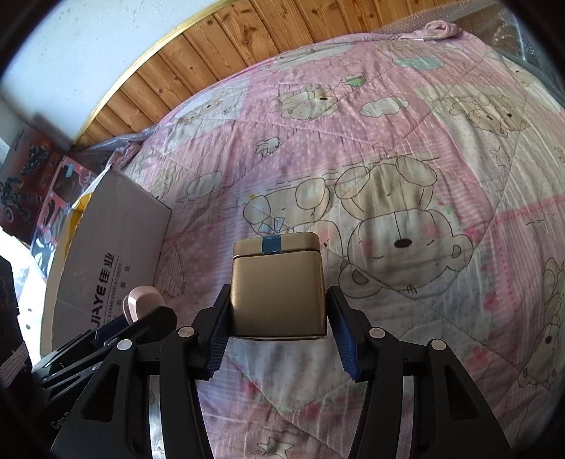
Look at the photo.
Would the gold tin seen at (277, 286) go between two walls 3.7 inches apart? Write 1 for yes and 0 for no.
Answer:
1
What is the distance between the gold tin seen at (277, 286) and the quilt seen at (388, 141), measured point to point? [inches] Roughly is fine.
Answer:
About 8 inches
